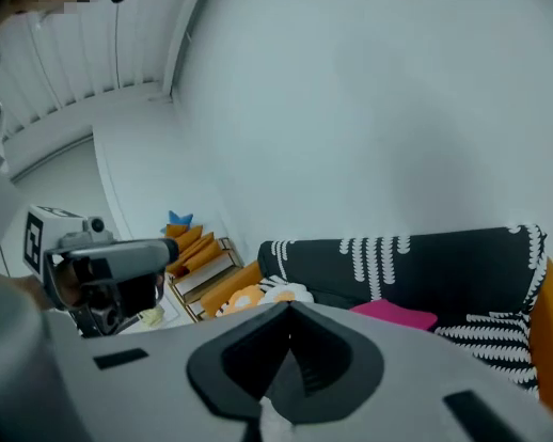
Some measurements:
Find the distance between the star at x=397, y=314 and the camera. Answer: Depth: 384 mm.
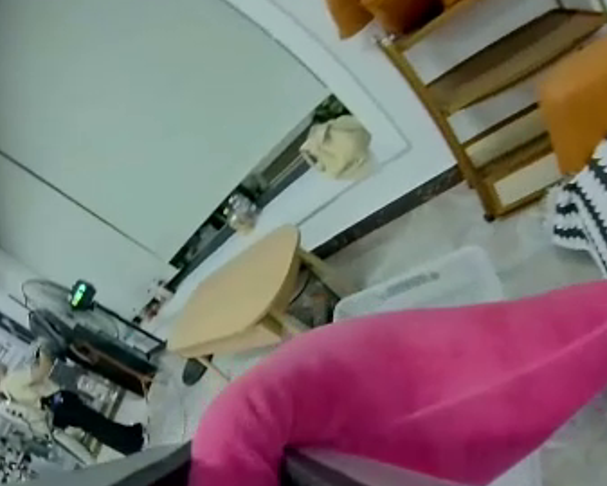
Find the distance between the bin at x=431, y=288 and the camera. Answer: Depth: 731 mm.
